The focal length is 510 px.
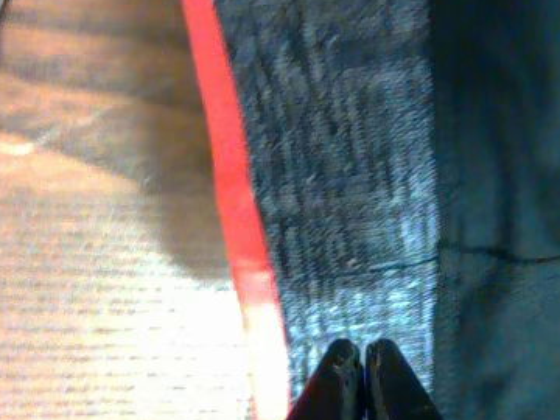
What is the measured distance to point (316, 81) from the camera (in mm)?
105

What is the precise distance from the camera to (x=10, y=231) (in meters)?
0.12

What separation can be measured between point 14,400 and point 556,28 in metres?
0.16

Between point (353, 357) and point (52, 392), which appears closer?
point (353, 357)

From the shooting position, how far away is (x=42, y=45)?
10.9cm

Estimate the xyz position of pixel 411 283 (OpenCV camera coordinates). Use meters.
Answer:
(0.031, 0.017, 0.116)

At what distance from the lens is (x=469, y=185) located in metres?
0.11

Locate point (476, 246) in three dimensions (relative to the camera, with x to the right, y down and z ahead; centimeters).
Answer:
(4.7, 0.9, 11.6)

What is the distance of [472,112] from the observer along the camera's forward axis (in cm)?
10.8

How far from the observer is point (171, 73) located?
0.11m

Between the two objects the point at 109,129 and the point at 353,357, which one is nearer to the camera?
the point at 353,357

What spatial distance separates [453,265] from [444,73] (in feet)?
0.15

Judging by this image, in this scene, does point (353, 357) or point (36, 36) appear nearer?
point (353, 357)

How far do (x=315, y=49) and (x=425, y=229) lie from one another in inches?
1.85

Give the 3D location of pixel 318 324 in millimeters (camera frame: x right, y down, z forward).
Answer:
(9, 26, 117)

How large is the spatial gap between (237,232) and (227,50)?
3.9 centimetres

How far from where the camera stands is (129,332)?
13.0 cm

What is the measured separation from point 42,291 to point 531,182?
11.6 cm

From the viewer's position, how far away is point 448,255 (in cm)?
11.7

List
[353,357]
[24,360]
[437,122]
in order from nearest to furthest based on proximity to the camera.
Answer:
[353,357], [437,122], [24,360]

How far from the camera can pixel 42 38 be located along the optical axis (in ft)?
0.36

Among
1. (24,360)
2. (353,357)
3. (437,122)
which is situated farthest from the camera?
(24,360)

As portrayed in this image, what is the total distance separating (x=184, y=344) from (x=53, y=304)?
0.102 feet
